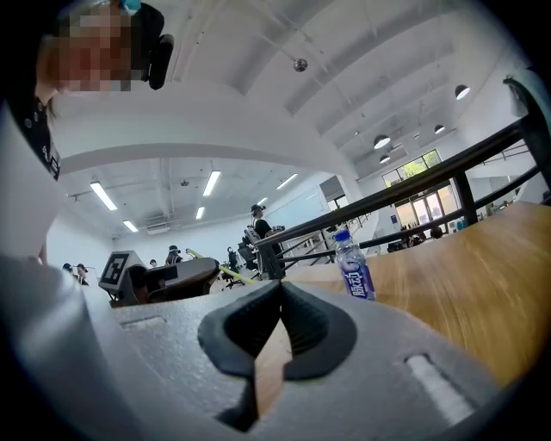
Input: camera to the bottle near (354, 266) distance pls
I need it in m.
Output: 0.269 m
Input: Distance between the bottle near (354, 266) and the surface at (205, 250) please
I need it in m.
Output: 5.894 m
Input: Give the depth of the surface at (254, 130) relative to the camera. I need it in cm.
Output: 182.8 cm
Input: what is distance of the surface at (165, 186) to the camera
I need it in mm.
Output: 3145 mm
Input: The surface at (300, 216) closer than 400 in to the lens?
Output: yes
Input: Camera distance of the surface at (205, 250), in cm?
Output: 502.9 cm
